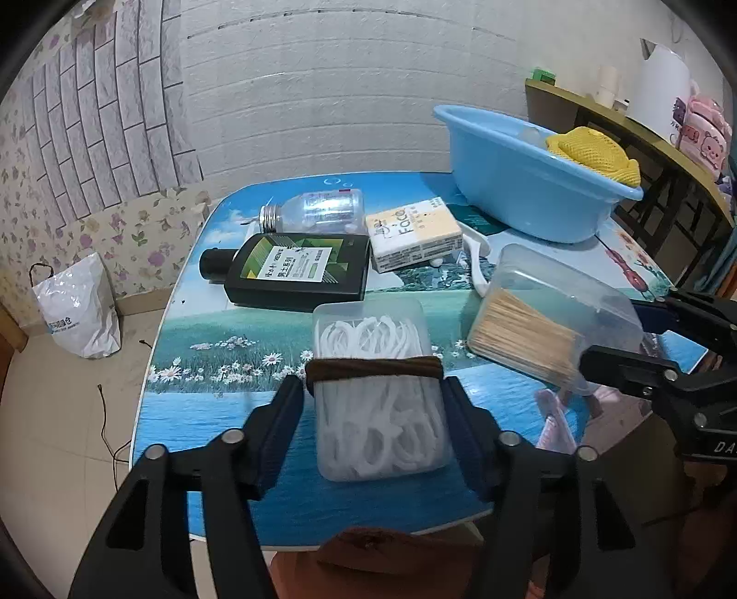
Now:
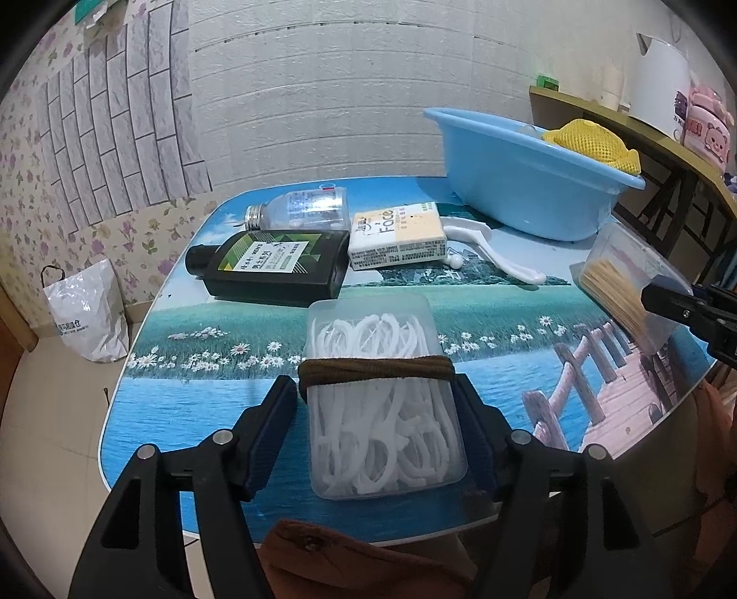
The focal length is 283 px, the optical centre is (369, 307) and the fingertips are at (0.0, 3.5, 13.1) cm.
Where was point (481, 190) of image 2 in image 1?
[487, 194]
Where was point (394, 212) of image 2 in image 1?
[407, 212]
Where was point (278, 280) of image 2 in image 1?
[308, 290]
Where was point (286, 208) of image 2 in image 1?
[303, 210]
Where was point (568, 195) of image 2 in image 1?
[571, 203]
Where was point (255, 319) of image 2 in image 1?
[283, 327]
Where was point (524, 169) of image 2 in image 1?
[532, 178]
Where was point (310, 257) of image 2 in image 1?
[337, 266]
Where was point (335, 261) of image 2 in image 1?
[363, 269]
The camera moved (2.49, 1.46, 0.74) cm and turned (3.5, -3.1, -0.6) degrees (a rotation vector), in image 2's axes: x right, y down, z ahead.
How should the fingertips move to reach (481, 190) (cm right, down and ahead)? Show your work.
Same point in image 1: (487, 194)
Lens distortion: too large to triangulate
Estimated depth ≈ 22.8 cm
Right of the camera ≈ 10.1 cm
Down from the camera ≈ -10.6 cm
From the fingertips = (right, down, depth) - fingertips = (10.1, -10.6, 22.8) - (0.0, 3.5, 13.1) = (10.1, -14.1, 9.7) cm
Would the fingertips close on that exact spot? no
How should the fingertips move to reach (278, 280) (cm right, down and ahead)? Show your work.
Same point in image 1: (308, 290)
Lens distortion: small
With the camera's turn undone = (308, 290) rotated by (-3.5, 3.1, 0.6) degrees = (324, 307)
Shift in x = 324 - 278 = 46 px
Pixels from centre = 324 - 369 = -45 px
Depth = (focal length × move right - pixels from centre × move ahead) / shift = (283 × 2.49 - (-45) × 0.74) / 46 = (704.67 - (-33.3)) / 46 = 737.97 / 46 = 16.0 cm
Right of the camera ≈ -5.4 cm
Down from the camera ≈ -1.6 cm
From the fingertips = (right, down, depth) - fingertips = (-5.4, -1.6, 16.0) - (0.0, 3.5, 13.1) = (-5.4, -5.1, 2.9) cm
Would the fingertips close on that exact spot? no
